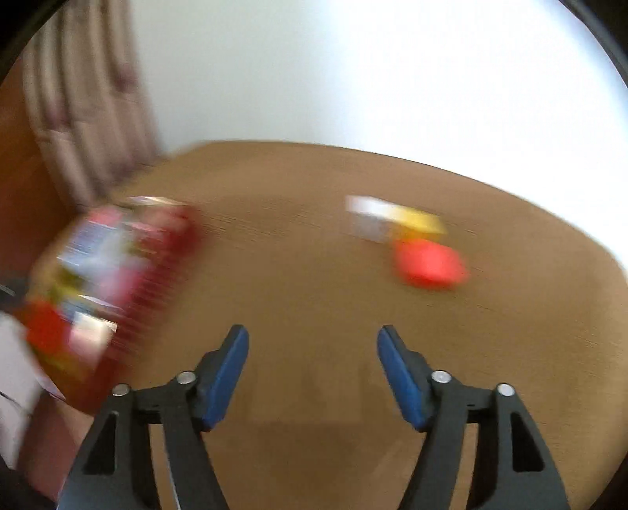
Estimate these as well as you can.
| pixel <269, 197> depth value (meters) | 0.31 |
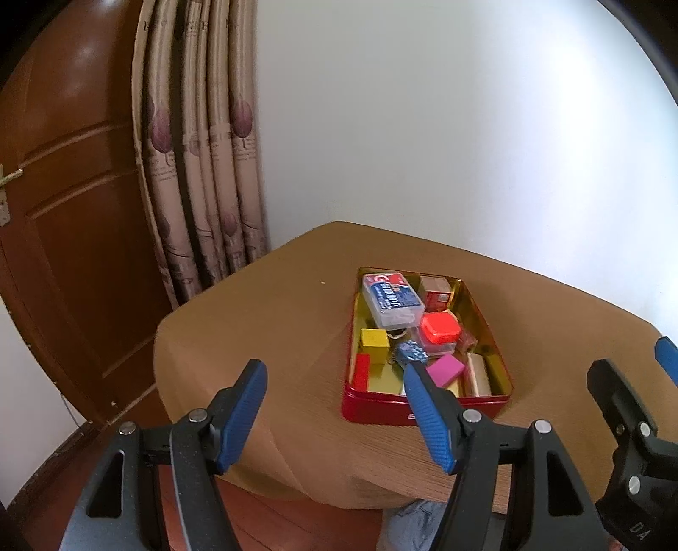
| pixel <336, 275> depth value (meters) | 0.49 |
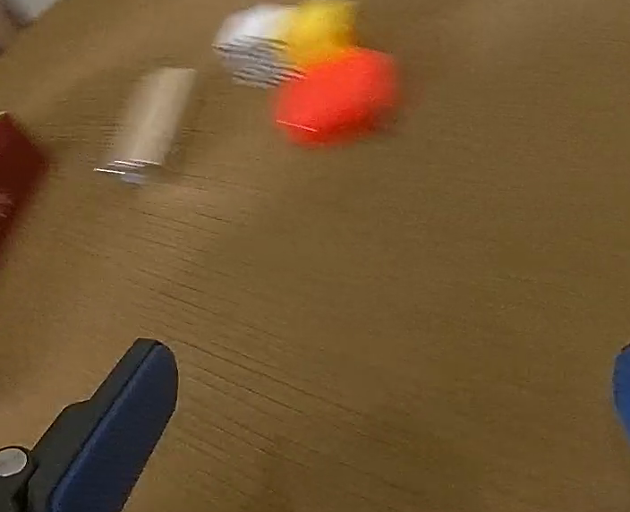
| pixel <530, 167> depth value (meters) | 0.19 |
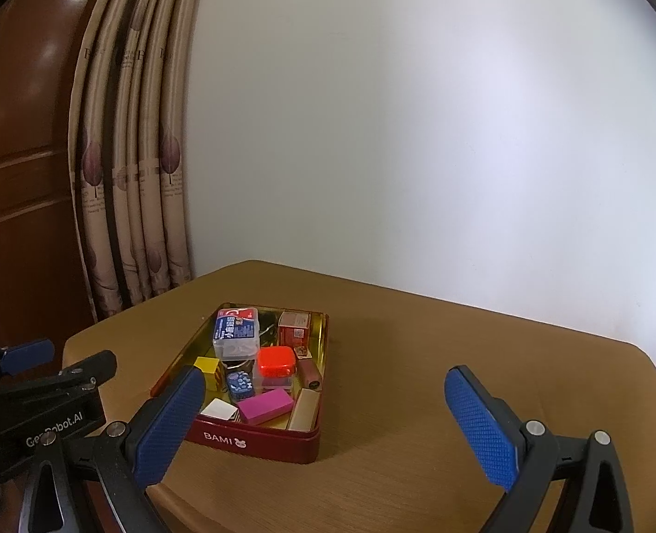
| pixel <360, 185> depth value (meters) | 0.62 |
